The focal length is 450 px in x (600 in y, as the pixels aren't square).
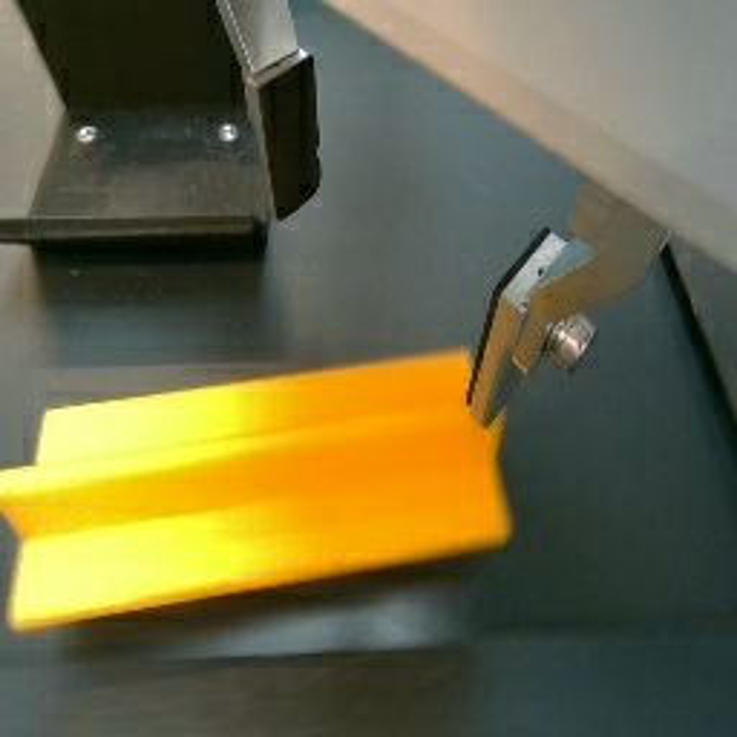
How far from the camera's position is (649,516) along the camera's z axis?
0.181 meters

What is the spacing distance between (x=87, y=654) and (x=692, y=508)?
0.236 m

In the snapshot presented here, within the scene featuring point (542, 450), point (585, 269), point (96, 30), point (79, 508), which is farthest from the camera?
point (96, 30)

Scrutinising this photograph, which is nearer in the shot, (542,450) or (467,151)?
(542,450)

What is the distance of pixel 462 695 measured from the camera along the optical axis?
13.6 cm

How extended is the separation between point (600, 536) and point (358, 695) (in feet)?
0.355

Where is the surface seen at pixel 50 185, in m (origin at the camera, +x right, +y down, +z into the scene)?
(-0.161, -0.071, 0.232)

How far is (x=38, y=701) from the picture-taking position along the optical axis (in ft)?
0.453

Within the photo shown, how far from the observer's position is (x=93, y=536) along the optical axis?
13.7 centimetres

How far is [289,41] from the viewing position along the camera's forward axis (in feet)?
0.460

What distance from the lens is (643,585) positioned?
0.171 m

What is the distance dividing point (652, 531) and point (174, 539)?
180mm

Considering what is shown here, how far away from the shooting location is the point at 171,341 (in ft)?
0.677

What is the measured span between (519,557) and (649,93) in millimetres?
146

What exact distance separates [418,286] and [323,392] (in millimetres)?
84

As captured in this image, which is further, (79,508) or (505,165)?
(505,165)

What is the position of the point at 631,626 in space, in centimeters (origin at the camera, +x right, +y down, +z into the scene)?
(10.1, 7.2, 16.6)

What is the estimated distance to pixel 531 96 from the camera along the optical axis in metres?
0.066

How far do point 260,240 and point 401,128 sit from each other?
107mm

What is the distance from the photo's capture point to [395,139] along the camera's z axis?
263 millimetres

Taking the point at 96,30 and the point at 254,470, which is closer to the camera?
the point at 254,470

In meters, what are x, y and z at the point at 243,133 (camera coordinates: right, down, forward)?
(-0.065, -0.099, 0.250)

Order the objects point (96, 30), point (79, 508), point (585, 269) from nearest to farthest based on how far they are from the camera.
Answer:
point (585, 269), point (79, 508), point (96, 30)
